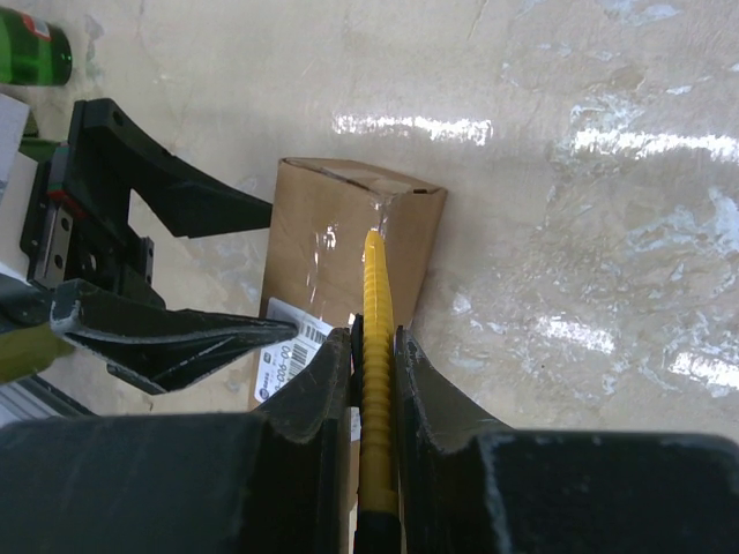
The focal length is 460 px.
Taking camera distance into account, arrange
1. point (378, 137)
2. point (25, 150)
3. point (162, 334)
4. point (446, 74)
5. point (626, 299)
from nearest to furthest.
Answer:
point (162, 334) < point (626, 299) < point (446, 74) < point (378, 137) < point (25, 150)

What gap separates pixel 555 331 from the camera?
0.258 meters

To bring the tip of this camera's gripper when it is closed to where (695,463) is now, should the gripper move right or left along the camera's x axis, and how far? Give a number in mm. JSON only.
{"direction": "right", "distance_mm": 24}

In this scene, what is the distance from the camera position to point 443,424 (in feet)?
0.244

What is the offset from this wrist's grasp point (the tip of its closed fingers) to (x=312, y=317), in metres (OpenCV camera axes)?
(-0.037, 0.001, 0.111)

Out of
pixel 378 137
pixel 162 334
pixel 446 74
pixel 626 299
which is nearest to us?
pixel 162 334

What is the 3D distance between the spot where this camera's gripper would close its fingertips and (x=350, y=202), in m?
0.100

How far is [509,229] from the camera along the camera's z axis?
0.855ft

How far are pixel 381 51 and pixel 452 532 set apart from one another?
0.939 ft

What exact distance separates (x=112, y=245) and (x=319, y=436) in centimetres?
22.4

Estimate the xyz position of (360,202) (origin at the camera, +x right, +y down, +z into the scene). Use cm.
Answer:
(-0.9, -4.0, 22.5)

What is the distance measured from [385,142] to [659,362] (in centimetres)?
20.2

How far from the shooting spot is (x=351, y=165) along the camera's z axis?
0.277 meters

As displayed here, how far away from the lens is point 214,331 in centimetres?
23.0

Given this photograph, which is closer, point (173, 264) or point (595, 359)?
point (595, 359)

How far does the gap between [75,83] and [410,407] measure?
54.9 centimetres

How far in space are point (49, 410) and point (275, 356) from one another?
0.592 meters

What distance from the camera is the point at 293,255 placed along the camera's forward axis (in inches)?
10.15

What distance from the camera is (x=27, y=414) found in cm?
71.6

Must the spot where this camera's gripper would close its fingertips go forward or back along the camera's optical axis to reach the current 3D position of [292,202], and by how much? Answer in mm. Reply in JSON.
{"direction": "forward", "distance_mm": 100}

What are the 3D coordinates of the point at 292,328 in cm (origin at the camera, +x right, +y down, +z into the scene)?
(-5.0, 2.6, 26.3)

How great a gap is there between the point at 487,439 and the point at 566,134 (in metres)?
0.237

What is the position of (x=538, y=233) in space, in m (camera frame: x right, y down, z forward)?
(0.089, -0.028, 0.252)

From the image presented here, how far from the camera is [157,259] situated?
449 millimetres

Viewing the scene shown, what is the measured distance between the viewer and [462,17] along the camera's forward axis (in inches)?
9.87

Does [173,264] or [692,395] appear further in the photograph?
[173,264]

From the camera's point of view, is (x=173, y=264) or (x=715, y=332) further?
(x=173, y=264)
